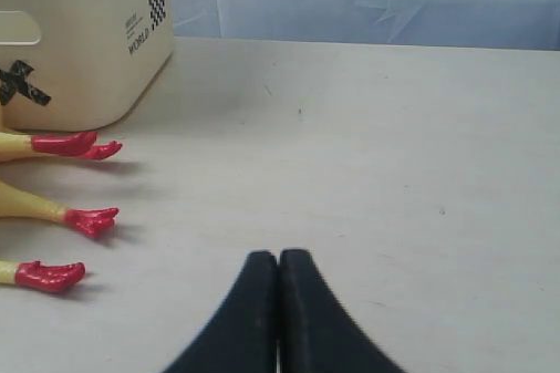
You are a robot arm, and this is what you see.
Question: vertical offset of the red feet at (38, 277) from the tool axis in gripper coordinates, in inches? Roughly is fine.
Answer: down by 5in

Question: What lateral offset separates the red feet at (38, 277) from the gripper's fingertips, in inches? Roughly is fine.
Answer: left by 6in

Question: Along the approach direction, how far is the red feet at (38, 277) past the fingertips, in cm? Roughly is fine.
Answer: about 19cm

